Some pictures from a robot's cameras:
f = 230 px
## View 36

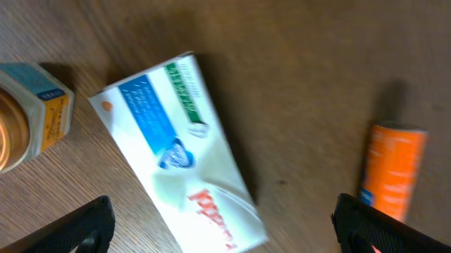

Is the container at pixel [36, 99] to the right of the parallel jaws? no
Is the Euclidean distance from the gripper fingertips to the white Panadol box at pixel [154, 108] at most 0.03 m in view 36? no
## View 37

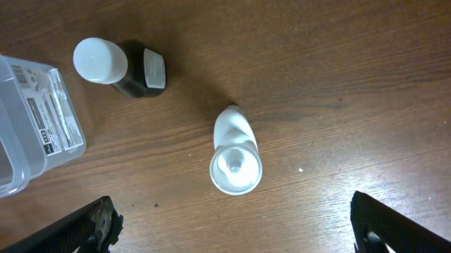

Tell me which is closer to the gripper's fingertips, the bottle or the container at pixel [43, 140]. the bottle
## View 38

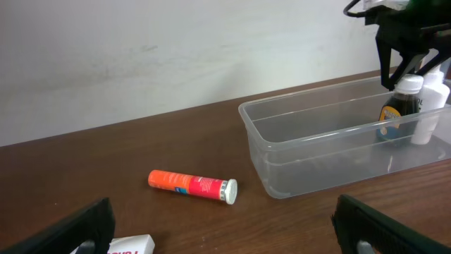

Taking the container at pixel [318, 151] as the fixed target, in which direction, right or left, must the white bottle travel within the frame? left
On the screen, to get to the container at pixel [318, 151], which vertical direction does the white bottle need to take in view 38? down
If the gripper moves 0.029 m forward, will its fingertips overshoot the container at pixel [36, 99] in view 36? yes
